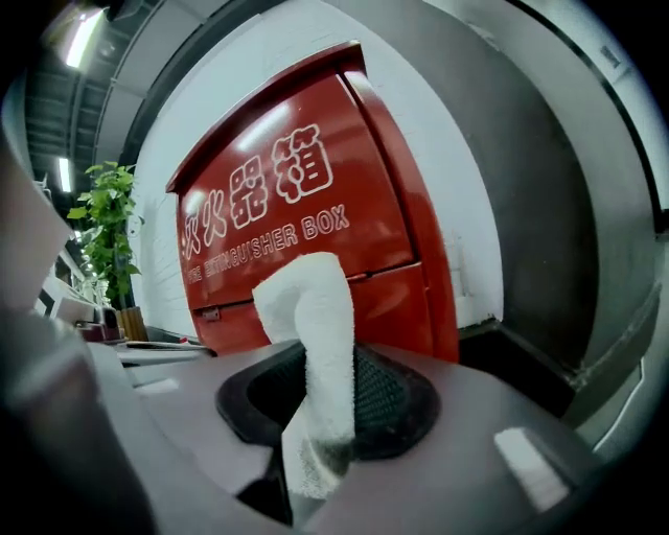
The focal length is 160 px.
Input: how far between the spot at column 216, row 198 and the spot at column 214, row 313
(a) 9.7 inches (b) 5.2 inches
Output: (b)
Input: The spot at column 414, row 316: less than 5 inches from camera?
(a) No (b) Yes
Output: (b)
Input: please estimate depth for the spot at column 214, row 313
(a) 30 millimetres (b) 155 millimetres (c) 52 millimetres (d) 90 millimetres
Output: (b)
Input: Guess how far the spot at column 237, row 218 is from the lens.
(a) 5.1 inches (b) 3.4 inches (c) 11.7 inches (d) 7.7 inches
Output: (a)
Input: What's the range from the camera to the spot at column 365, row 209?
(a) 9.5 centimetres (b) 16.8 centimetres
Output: (a)
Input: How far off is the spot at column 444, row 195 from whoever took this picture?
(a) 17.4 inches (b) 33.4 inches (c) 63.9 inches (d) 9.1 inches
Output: (d)
